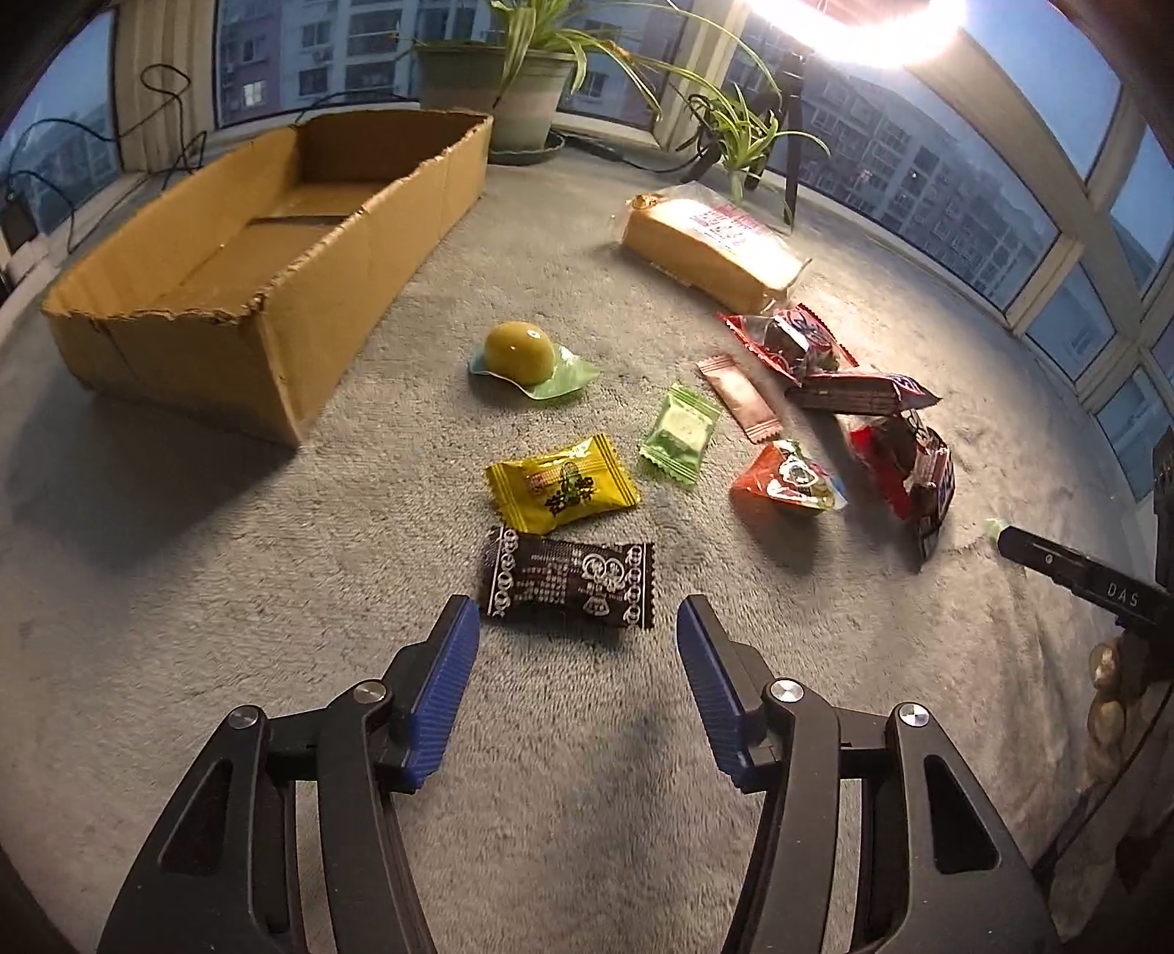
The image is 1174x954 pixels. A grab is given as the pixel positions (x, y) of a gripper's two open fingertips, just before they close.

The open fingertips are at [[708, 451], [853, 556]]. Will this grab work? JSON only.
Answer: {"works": false, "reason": "slips"}

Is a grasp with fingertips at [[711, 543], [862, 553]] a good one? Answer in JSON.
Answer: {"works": false, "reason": "slips"}

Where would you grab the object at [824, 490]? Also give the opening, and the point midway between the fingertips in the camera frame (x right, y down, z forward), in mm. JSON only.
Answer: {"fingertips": [[765, 429], [807, 549]], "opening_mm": 59, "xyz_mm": [86, -1, 175]}

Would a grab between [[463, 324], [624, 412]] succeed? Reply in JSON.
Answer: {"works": true}

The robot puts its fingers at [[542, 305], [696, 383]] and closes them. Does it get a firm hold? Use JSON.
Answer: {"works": false, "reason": "misses"}

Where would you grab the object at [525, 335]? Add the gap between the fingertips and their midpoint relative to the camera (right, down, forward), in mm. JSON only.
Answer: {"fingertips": [[459, 352], [617, 383]], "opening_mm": 67, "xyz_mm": [-17, -50, 181]}

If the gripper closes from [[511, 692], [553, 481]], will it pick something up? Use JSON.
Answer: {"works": false, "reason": "blocked"}

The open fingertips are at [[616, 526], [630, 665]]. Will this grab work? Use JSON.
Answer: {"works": true}

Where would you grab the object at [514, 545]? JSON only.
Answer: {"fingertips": [[571, 647], [597, 528]]}

